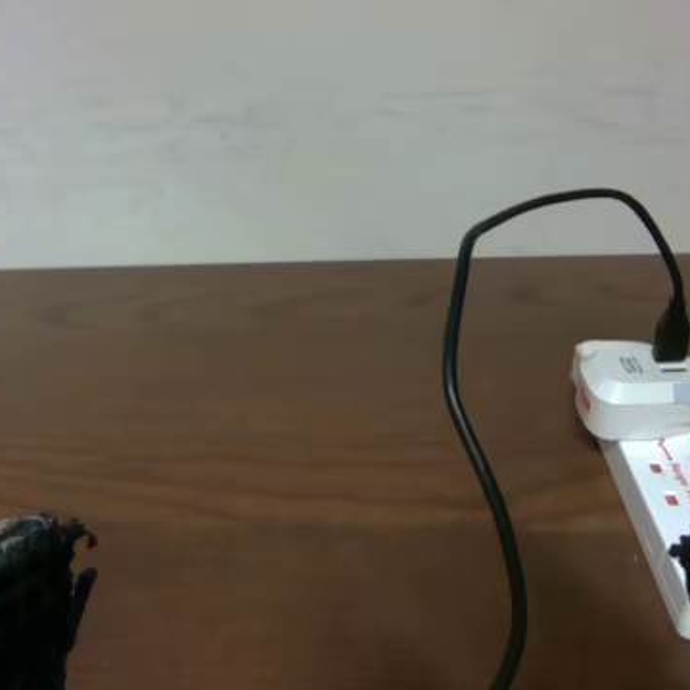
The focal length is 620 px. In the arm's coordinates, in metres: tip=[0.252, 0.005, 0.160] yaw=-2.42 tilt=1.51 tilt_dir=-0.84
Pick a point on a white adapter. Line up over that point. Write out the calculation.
White adapter: pixel (641, 376)
Spot straight below the gripper: below the image
Gap right in the image: about 0.137 m
Gap up in the image: about 0.219 m
Image right, in the arm's axes = (cos(yaw), sin(yaw)) = (cos(-2.42), sin(-2.42)) = (-0.751, -0.661)
Image up, in the arm's axes = (-sin(yaw), cos(yaw)) = (0.661, -0.751)
Move = gap right * image right + gap up * image up = 0.137 * (-0.751, -0.661) + 0.219 * (0.661, -0.751) = (0.042, -0.255) m
Target = tip + move = (0.252, 0.005) + (0.042, -0.255) = (0.294, -0.250) m
Length of the move = sqrt(0.042^2 + (-0.255)^2) = 0.258 m
Already lined up (within 0.02 m)? 0.258 >= 0.02, so no
